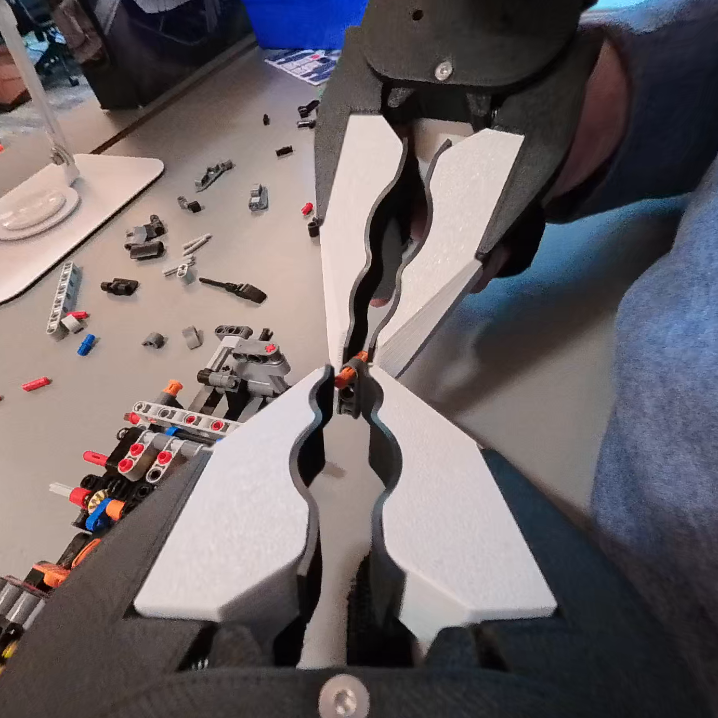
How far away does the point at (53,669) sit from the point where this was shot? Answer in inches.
Somewhere near 1.9in.
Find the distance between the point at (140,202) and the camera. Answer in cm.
Its depth is about 41.0cm.
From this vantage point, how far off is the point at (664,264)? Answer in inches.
The depth is 6.6in.
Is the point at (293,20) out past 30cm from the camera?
yep
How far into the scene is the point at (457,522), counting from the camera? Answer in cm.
About 7.4cm.
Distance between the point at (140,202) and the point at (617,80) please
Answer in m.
Close to 0.381m.
